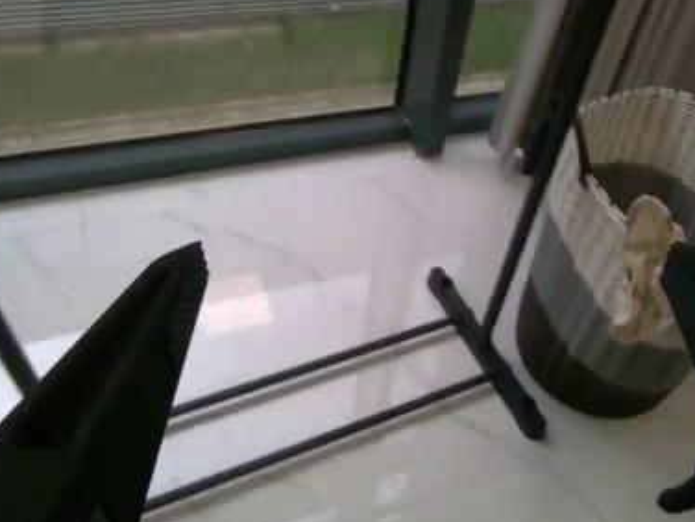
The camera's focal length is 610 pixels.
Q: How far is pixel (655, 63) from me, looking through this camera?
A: The camera is 149.8 cm from pixel (655, 63).
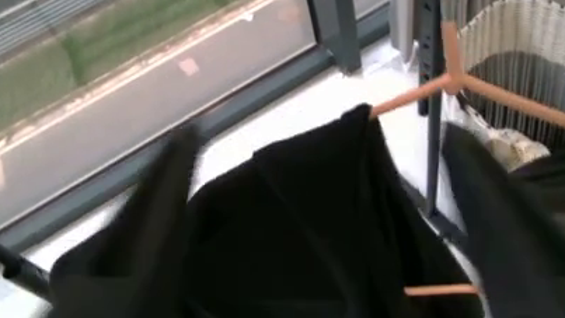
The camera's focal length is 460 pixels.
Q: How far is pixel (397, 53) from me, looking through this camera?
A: The camera is 168.0 cm from pixel (397, 53).
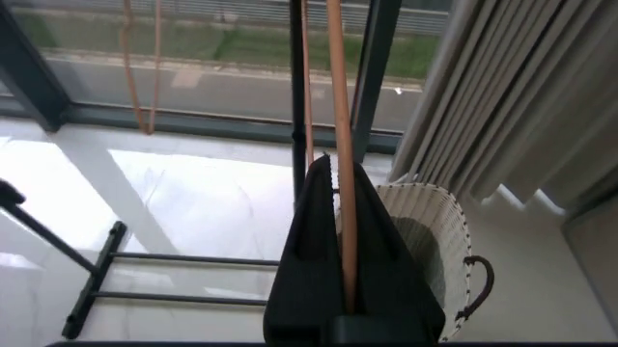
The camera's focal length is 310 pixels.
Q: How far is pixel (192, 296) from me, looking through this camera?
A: The camera is 109.0 cm from pixel (192, 296).
